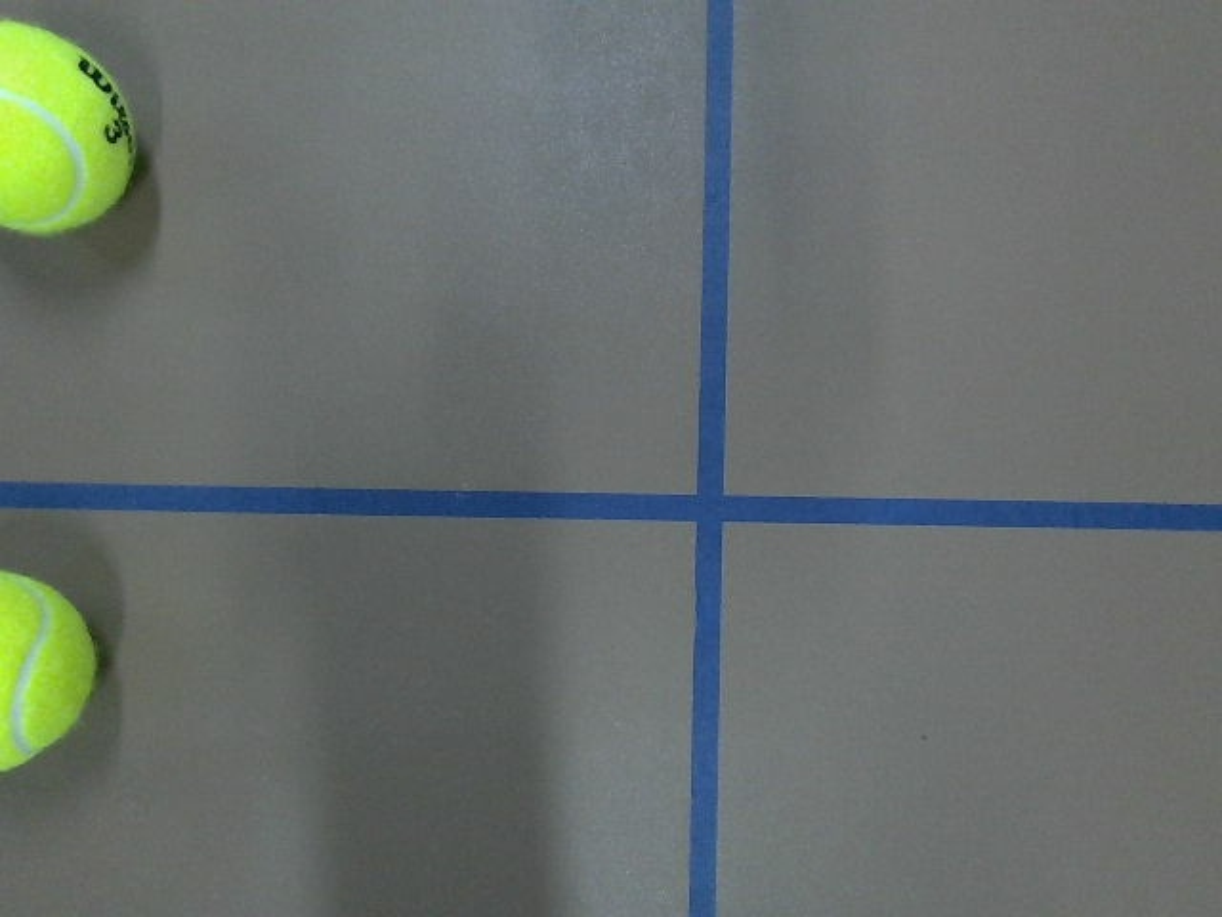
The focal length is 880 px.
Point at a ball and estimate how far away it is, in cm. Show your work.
Pixel: (65, 123)
Endpoints: (67, 41), (67, 228)
Apparent size = 228 - 41 = 187 px
Physical size ≈ 6.2 cm
Depth = focal length * physical size / apparent size = 880 * 6.2 / 187 = 29.2 cm
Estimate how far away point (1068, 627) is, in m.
0.334
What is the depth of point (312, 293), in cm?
34.1
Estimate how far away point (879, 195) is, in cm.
33.9
